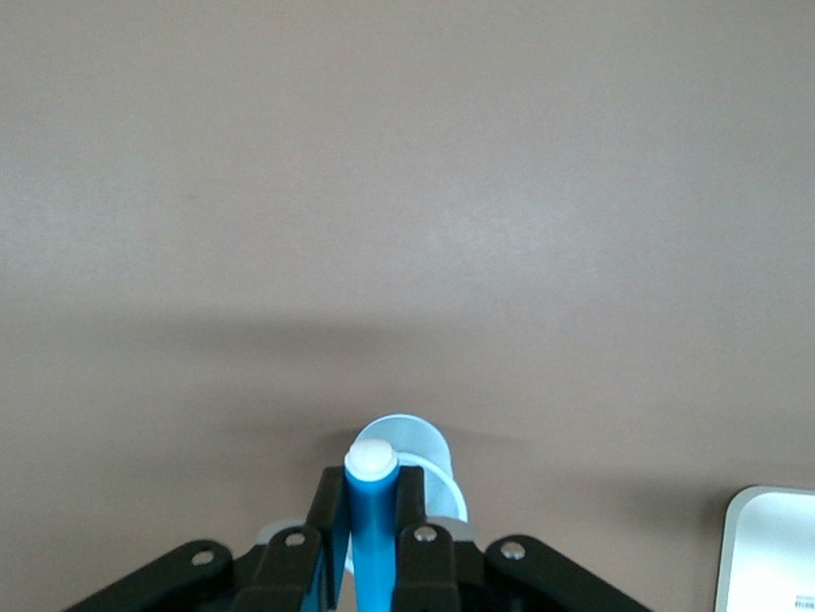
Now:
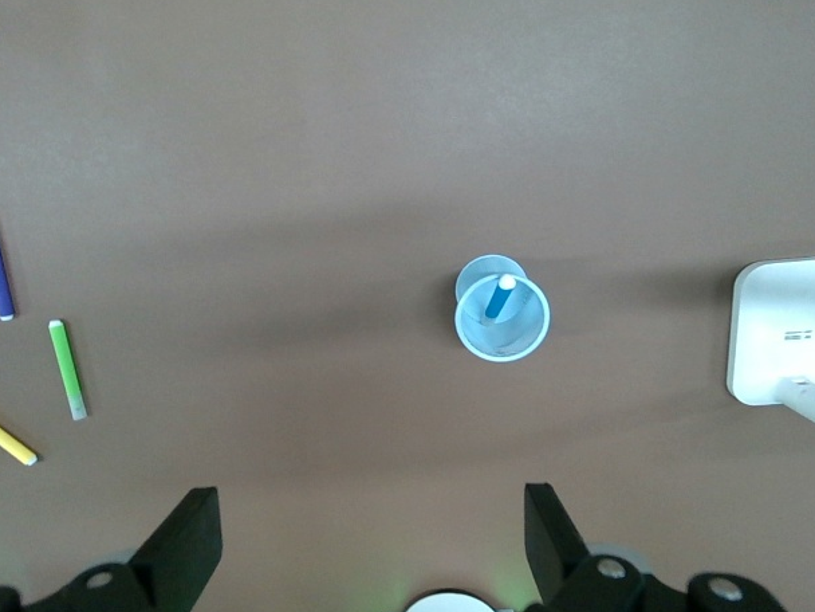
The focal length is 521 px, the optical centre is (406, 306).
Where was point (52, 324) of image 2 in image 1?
out of view
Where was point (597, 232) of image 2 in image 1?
[551, 409]
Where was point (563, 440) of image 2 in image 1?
out of view
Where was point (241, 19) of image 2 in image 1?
[141, 60]
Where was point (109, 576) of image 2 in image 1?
on the gripper
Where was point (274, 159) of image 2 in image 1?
[143, 235]
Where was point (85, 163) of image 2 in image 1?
out of view
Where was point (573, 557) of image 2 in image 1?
on the gripper
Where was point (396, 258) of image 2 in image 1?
[279, 395]
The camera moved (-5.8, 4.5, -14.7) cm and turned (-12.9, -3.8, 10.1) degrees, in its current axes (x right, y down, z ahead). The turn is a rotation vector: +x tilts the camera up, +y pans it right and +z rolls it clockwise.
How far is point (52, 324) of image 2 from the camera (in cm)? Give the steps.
Match in image 1: out of view, so can't triangulate
Depth ≈ 62.8 cm
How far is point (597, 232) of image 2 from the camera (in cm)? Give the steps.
Match in image 1: (551, 409)
Lens distortion: small
Without the rotation = (551, 409) rotated by (12.9, 3.8, -10.1) degrees = (592, 262)
Disparity in y = 262 - 232 = 30 px
Pixels from centre = 262 - 306 = -44 px
Depth = (focal length × move down - pixels from centre × move ahead) / disparity = (521 × 4.5 - (-44) × (-14.7)) / 30 = (2344.5 - 646.8) / 30 = 1697.7 / 30 = 56.6 cm
